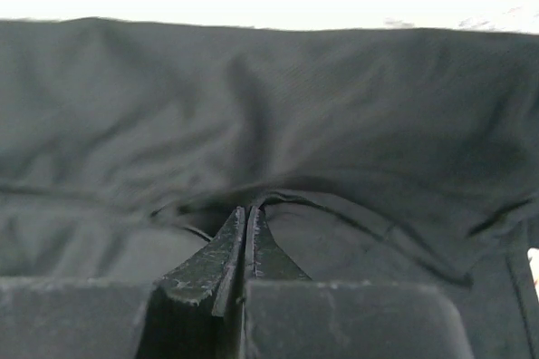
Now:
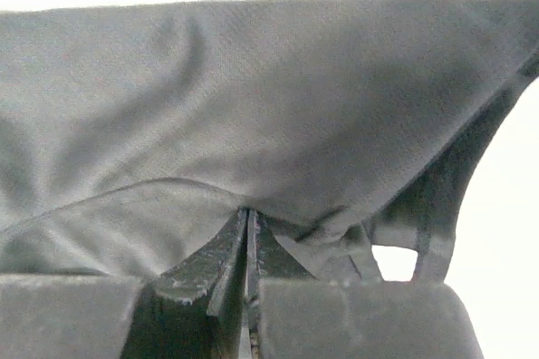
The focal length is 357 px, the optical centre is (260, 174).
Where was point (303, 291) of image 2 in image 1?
on the gripper
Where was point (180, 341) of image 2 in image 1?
on the gripper
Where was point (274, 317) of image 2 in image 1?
on the gripper
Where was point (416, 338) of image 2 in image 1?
on the gripper
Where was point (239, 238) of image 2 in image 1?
on the gripper
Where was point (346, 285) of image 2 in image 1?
on the gripper
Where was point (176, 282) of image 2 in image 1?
on the gripper
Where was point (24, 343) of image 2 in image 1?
on the gripper
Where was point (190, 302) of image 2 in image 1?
on the gripper
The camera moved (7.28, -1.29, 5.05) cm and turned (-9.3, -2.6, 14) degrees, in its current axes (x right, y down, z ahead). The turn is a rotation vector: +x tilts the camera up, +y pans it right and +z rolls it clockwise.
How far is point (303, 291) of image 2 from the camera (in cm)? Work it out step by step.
Same point in image 1: it moves with the camera, so can't triangulate
Estimated depth ~ 3.3 cm
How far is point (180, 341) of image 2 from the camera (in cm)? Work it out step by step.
Same point in image 1: it moves with the camera, so can't triangulate
Estimated depth ~ 4.8 cm
